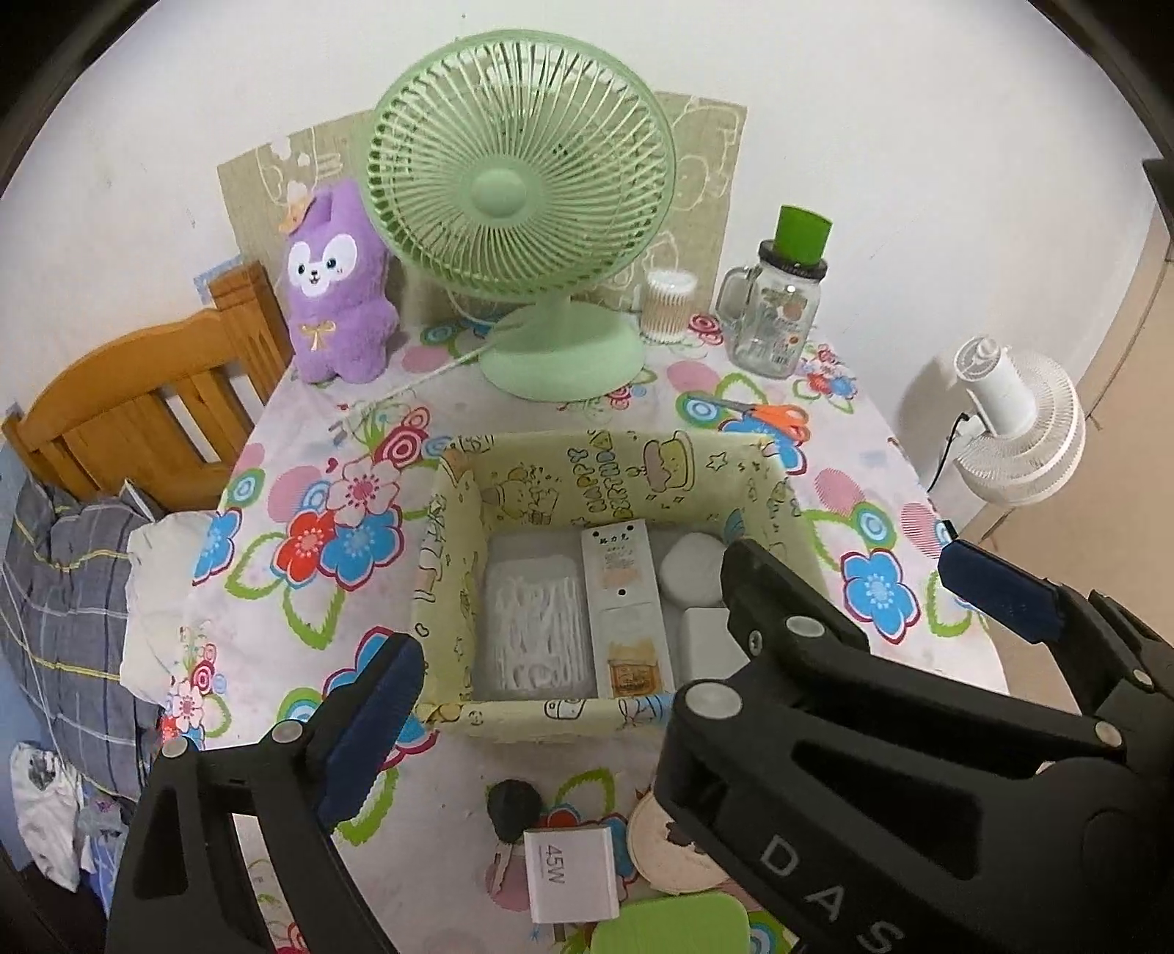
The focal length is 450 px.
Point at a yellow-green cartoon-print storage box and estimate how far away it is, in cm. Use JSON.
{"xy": [514, 723], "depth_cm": 16.2}
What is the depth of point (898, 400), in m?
0.69
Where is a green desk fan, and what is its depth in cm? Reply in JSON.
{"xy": [536, 243], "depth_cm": 25.5}
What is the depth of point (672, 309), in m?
0.45
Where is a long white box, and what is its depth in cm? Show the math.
Pixel: (624, 610)
Edge pixels: (589, 614), (660, 605)
Size in pixels = √((660 − 589)² + (614 − 605)²) = 72 px
Actual size ≈ 4.3 cm
Depth = focal length × actual size ÷ size in pixels = 450 × 4.3 ÷ 72 = 26.9 cm
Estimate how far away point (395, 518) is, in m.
0.33
